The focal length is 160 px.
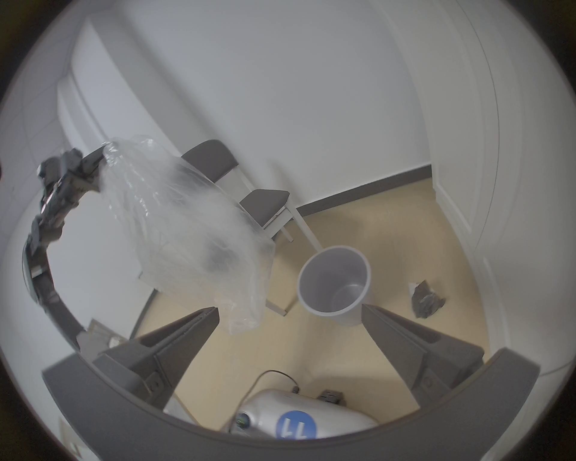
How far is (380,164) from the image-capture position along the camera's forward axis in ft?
2.491

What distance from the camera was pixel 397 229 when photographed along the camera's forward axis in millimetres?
654

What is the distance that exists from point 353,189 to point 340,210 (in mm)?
162

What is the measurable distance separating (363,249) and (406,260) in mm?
204

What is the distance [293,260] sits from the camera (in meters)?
0.923

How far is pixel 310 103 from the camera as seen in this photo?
628 mm

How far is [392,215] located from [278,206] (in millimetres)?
621

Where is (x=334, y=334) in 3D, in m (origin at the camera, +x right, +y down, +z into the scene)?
(0.175, 0.392, 0.513)

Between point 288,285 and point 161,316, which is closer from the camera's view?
point 288,285

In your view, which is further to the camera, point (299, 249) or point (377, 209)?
point (299, 249)

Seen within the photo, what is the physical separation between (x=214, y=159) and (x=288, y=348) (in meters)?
0.929

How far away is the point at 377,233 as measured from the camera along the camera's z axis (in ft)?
2.328

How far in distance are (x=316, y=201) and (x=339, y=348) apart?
872 millimetres

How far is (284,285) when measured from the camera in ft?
2.710

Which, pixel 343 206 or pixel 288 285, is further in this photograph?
pixel 343 206

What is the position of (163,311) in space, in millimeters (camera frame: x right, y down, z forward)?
(-1582, 1018, 1485)

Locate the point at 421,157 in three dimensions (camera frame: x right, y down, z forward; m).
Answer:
(0.743, -0.410, 0.645)

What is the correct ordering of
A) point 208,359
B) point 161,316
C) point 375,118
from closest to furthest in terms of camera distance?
point 375,118, point 208,359, point 161,316

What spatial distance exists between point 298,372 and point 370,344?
0.294 metres

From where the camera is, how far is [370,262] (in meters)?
0.636

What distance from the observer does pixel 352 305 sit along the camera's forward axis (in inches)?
13.41

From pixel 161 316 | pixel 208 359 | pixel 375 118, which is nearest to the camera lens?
pixel 375 118

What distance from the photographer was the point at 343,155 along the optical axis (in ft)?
2.573
